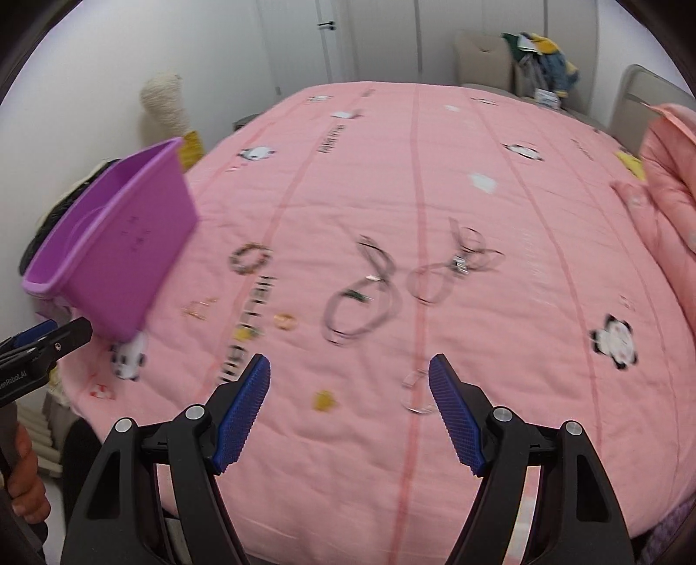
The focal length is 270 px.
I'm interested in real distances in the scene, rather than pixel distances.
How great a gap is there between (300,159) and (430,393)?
0.569 m

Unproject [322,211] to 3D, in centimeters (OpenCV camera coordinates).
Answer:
(-4.8, -14.9, 44.5)

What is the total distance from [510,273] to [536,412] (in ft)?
0.645

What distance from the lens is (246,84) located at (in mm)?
1934

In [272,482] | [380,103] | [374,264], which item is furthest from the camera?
[380,103]

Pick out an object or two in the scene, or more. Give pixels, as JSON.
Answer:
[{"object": "clear ring", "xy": [416, 393]}, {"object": "necklaces", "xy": [361, 300]}]

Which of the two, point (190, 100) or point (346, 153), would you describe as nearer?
point (346, 153)

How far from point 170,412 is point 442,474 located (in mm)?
318

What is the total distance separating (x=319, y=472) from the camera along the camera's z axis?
0.220 m

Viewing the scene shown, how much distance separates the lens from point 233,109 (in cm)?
194.4

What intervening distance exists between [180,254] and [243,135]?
58.0cm

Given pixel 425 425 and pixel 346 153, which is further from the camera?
pixel 346 153

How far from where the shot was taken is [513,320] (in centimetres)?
29.1

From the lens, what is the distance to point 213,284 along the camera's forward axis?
374 millimetres

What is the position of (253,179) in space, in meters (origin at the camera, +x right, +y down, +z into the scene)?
(-0.219, -0.267, 0.540)

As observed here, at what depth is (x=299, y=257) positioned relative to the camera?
15.25 inches

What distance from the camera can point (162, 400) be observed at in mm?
265

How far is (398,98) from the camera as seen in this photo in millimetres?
859
